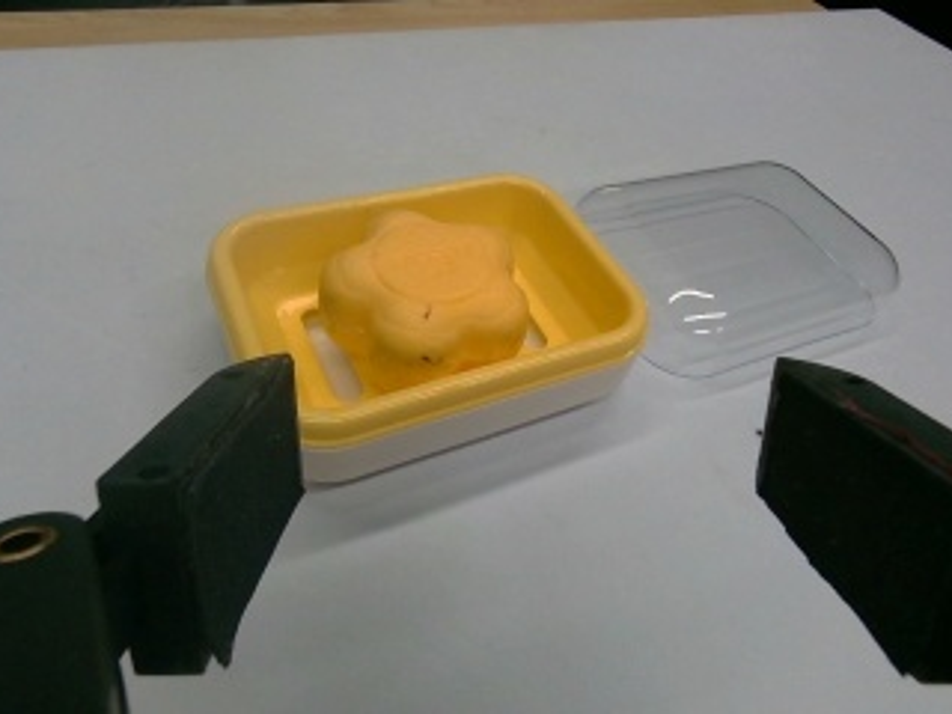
breadth of the yellow flower-shaped soap near <420, 296>:
0.060 m
